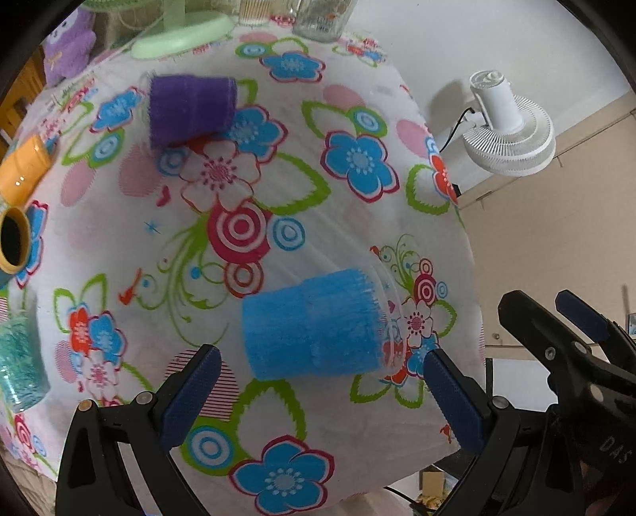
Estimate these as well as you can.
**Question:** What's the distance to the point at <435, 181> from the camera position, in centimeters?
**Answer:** About 24.2 cm.

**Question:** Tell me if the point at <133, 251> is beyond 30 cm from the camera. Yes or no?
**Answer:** No.

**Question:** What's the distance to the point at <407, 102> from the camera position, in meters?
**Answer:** I'd say 0.264 m.

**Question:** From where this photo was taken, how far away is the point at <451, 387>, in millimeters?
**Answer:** That's 77 mm.

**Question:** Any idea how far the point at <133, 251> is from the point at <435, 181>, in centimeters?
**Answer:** About 30.5 cm apart.

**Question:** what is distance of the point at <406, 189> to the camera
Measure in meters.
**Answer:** The point at <406, 189> sits about 0.225 m away.

